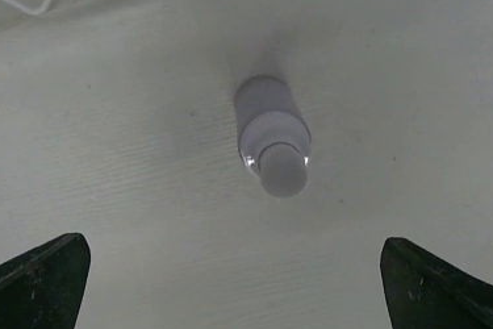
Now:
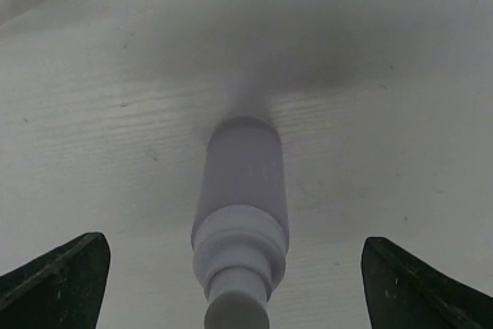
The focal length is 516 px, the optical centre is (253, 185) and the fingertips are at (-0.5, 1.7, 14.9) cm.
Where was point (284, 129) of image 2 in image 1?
[294, 85]
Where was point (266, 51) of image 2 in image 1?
[278, 19]
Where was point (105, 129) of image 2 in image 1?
[151, 91]
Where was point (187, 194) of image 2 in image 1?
[217, 144]
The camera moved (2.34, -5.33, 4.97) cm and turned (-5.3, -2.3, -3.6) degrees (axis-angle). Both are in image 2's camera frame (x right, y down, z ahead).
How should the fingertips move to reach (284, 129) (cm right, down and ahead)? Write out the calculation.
In image 1: (294, 85)
Lens distortion: small
With the camera's turn undone = (294, 85) rotated by (5.3, 2.3, 3.6) degrees = (324, 37)
Disparity in y = 37 - 129 = -92 px
Pixels from centre = 37 - 185 = -148 px
Depth = (focal length * move down - pixels from centre * move ahead) / disparity = (516 * (-5.33) - (-148) * 4.97) / (-92) = (-2750.28 - (-735.56)) / (-92) = -2014.72 / (-92) = 21.9 cm
Right of the camera = (x - centre x) * depth / focal length = (284 - 253) * 21.9 / 516 = 1.3 cm
Down from the camera = (y - centre y) * depth / focal length = (129 - 185) * 21.9 / 516 = -2.4 cm
Offset = (right, down, depth) - fingertips = (1.3, -2.4, 21.9) - (-0.5, 1.7, 14.9) = (1.8, -4.1, 7.0) cm
Between the fingers? no
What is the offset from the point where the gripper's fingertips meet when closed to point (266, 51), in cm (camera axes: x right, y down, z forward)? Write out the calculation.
In image 1: (278, 19)
Lens distortion: small
With the camera's turn undone = (278, 19) rotated by (5.3, 2.3, 3.6) degrees = (312, -33)
Disparity in y = -33 - 51 = -84 px
Pixels from centre = -33 - 185 = -218 px
Depth = (focal length * move down - pixels from centre * move ahead) / disparity = (516 * (-5.33) - (-218) * 4.97) / (-84) = (-2750.28 - (-1083.46)) / (-84) = -1666.82 / (-84) = 19.8 cm
Right of the camera = (x - centre x) * depth / focal length = (266 - 253) * 19.8 / 516 = 0.5 cm
Down from the camera = (y - centre y) * depth / focal length = (51 - 185) * 19.8 / 516 = -5.1 cm
Offset = (right, down, depth) - fingertips = (0.5, -5.1, 19.8) - (-0.5, 1.7, 14.9) = (1.0, -6.8, 4.9) cm
Between the fingers? no
